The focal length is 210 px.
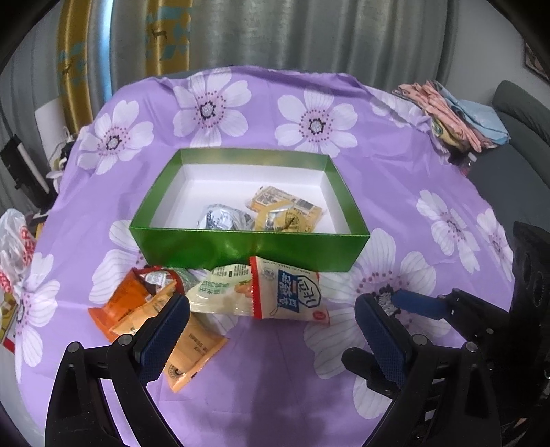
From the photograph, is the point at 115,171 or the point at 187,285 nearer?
the point at 187,285

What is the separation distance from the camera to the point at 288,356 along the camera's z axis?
19.2 centimetres

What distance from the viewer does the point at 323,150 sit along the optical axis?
516mm

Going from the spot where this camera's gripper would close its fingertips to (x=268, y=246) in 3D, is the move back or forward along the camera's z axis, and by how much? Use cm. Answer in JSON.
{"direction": "forward", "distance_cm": 9.3}

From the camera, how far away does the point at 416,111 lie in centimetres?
49.9

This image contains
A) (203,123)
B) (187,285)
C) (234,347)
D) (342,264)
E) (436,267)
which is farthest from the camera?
(203,123)

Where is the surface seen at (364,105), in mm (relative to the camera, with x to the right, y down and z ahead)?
(273, -385, 500)

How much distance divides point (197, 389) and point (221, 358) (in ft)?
0.142

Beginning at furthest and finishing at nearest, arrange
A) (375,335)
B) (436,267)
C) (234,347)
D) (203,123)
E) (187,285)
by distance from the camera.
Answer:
(203,123) > (436,267) > (187,285) > (234,347) > (375,335)

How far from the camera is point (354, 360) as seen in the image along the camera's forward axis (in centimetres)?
10.3

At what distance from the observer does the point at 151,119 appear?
44.9cm

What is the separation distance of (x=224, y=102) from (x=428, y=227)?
57.0 cm

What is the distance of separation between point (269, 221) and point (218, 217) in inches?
2.55

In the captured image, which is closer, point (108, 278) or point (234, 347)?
point (234, 347)

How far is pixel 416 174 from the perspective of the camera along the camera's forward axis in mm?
511

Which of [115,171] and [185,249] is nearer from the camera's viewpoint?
[185,249]

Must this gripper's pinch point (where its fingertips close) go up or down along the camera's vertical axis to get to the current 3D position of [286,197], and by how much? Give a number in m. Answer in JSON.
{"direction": "up", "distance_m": 0.096}

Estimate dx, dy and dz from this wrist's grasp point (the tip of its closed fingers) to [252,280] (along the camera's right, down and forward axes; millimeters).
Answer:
(-21, 11, 79)

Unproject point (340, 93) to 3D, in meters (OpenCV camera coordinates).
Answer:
(0.195, -0.407, 0.485)

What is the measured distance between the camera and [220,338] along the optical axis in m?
0.199

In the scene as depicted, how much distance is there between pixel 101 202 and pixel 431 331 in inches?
23.37

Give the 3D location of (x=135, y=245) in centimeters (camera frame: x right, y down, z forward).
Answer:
(-20.4, 1.5, 26.7)

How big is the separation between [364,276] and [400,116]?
1.785ft

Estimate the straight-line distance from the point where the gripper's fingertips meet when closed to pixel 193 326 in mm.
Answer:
103

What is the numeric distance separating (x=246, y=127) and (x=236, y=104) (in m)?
0.071

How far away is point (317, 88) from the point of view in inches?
18.97

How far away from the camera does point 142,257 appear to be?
0.841ft
